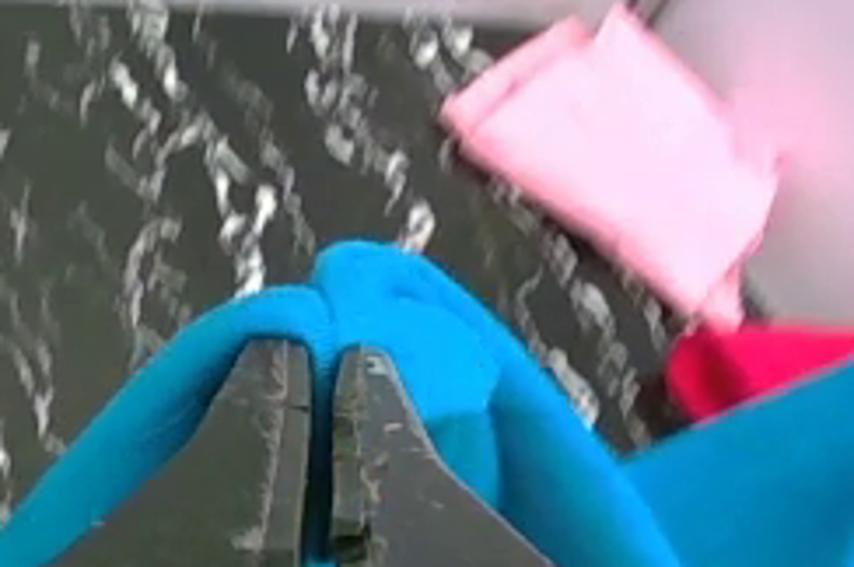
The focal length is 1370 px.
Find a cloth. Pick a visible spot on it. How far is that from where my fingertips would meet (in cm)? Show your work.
Where the fingertips would meet: pixel (330, 390), depth ≈ 14.9 cm
Cloth: pixel (596, 120), depth ≈ 97.3 cm
Ahead = object depth - fingertip depth = 97.3 - 14.9 = 82.4 cm
Right of the fingertips ≈ 17.9 cm
Down from the fingertips ≈ -8.5 cm
Straight-line distance = sqrt(ahead^2 + right^2 + down^2) = sqrt(82.4^2 + 17.9^2 + (-8.5)^2) = 84.7 cm
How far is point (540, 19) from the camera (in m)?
1.101
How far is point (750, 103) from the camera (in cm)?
103.0
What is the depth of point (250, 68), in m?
0.909
